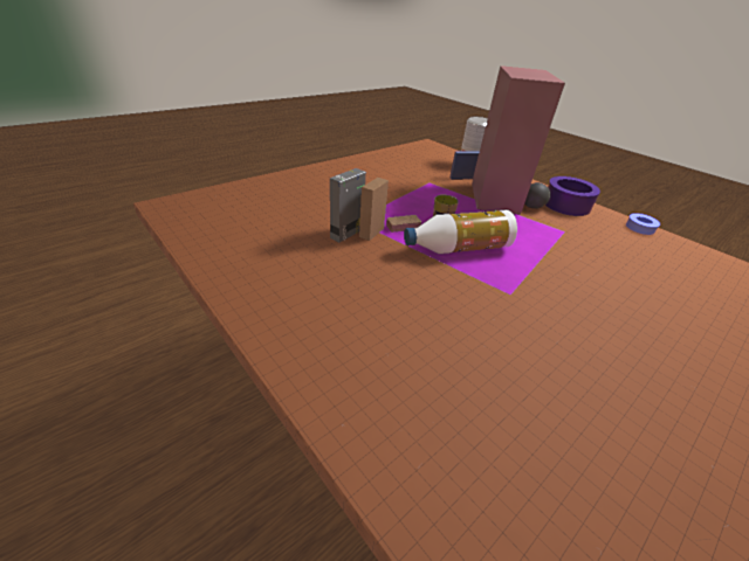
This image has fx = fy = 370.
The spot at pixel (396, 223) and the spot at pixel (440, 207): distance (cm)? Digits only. 10.1
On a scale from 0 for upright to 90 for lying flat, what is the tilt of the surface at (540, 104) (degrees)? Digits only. 0
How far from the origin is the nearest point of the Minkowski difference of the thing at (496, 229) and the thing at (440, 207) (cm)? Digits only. 5.5
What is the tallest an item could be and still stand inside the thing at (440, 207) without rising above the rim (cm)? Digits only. 3.7
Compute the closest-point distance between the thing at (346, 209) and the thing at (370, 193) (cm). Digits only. 0.9
